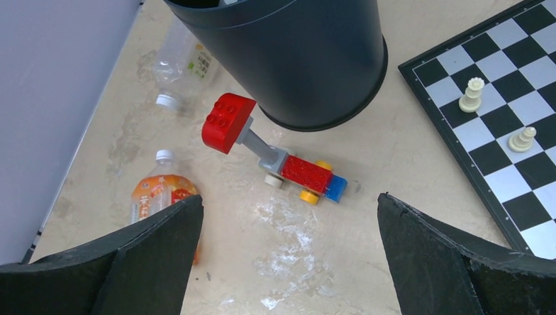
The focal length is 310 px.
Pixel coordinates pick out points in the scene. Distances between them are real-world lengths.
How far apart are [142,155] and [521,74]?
0.64 metres

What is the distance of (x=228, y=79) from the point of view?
595 millimetres

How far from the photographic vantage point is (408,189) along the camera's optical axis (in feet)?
1.34

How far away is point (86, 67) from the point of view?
746 millimetres

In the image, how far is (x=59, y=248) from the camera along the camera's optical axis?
636 mm

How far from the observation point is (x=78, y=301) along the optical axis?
6.3 cm

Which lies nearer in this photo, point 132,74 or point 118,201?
point 118,201

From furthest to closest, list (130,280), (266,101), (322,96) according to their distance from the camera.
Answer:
(266,101) > (322,96) > (130,280)

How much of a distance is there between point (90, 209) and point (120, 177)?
0.301 ft

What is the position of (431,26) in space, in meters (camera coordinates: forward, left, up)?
(0.467, -0.238, 0.202)

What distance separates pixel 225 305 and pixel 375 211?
0.26 metres

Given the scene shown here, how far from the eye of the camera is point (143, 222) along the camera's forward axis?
10.6cm

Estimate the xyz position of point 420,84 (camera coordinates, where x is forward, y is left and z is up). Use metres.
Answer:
(0.427, -0.201, 0.104)

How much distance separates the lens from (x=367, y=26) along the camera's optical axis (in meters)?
0.36

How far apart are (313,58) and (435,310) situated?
0.30 meters

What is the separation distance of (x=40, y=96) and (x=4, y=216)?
261mm

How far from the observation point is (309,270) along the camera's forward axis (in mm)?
428

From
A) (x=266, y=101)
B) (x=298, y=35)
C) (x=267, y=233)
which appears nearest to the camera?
(x=298, y=35)

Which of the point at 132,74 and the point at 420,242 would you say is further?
the point at 132,74

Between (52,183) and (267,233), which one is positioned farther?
(52,183)

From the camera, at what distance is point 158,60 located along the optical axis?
1.856ft

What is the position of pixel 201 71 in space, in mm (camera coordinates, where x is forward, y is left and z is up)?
(588, 143, 162)

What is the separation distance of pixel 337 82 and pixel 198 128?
0.978 ft
